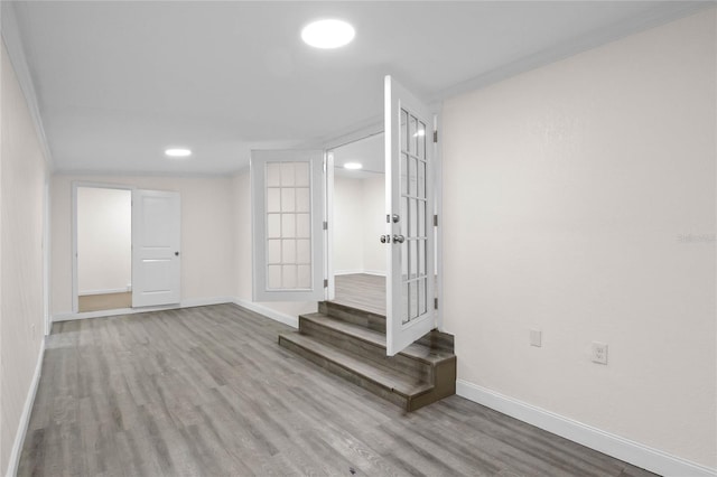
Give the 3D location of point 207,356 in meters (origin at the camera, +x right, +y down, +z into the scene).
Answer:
(-1.53, 1.20, 4.06)

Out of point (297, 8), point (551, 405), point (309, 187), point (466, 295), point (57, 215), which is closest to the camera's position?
point (297, 8)

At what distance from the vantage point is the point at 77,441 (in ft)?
7.89

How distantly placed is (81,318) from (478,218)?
6033mm

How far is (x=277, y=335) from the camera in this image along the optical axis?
15.9 feet

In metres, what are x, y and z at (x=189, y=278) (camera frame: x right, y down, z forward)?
(-2.89, 0.68, 6.85)

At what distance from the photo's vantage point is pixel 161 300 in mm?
6559

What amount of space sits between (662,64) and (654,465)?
2002 mm

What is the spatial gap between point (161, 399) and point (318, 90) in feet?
8.50

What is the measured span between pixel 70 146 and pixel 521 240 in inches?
188

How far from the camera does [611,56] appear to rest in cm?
216

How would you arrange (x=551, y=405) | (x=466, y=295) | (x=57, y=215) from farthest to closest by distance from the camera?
(x=57, y=215) → (x=466, y=295) → (x=551, y=405)

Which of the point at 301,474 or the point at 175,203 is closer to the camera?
the point at 301,474

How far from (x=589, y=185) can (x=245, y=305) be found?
18.2ft

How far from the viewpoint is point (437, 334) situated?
3.11 meters

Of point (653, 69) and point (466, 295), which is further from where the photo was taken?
point (466, 295)

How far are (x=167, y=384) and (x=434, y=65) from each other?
3.19 m

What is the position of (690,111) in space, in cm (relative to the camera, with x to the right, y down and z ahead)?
(157, -60, 190)

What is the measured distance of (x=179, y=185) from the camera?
22.2 ft

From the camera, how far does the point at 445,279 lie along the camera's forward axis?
3.05 metres

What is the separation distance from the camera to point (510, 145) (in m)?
2.65

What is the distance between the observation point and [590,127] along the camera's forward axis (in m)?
2.24

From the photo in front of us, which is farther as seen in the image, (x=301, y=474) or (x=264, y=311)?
(x=264, y=311)
